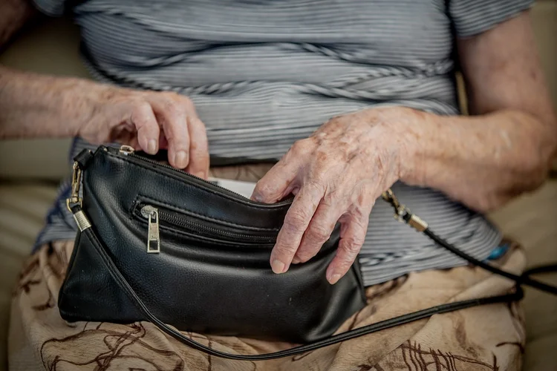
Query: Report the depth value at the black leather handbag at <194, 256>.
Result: About 22.6 in.
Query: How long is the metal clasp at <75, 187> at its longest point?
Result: About 1.5 in.
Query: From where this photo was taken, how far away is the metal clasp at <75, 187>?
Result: About 22.5 in.
